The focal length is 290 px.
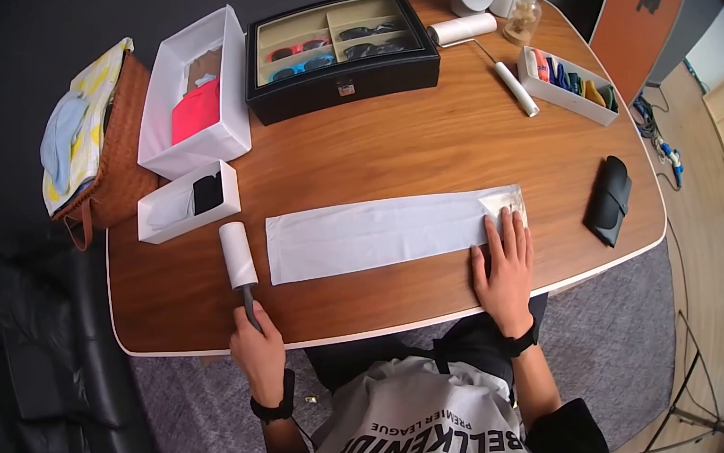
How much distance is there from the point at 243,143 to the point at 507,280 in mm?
493

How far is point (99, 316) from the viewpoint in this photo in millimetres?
896

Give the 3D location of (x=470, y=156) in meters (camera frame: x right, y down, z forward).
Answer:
(0.182, -0.118, 0.455)

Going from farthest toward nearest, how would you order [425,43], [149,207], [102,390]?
[102,390], [149,207], [425,43]

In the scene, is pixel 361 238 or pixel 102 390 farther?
pixel 102 390

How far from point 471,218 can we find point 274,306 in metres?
0.346

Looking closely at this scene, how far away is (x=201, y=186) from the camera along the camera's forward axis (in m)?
0.489

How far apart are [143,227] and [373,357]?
561 millimetres

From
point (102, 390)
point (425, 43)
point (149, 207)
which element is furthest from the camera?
point (102, 390)

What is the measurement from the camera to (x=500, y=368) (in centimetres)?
50.7

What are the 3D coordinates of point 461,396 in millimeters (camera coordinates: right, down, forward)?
(139, 229, 331)

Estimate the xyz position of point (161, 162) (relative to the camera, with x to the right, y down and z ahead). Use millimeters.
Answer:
(-366, -125, 432)

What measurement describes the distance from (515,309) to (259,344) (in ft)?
1.202

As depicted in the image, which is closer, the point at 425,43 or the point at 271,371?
the point at 271,371

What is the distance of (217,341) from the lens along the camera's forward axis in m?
0.480

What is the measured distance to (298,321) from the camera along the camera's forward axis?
43.8cm

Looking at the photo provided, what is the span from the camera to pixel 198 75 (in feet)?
1.808

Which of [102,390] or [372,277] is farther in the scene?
[102,390]

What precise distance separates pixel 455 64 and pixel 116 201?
72.6 cm

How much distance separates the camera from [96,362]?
0.841 m

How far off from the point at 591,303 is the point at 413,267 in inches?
43.33

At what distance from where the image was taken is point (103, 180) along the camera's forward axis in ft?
1.190

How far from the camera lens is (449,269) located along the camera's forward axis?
0.426m
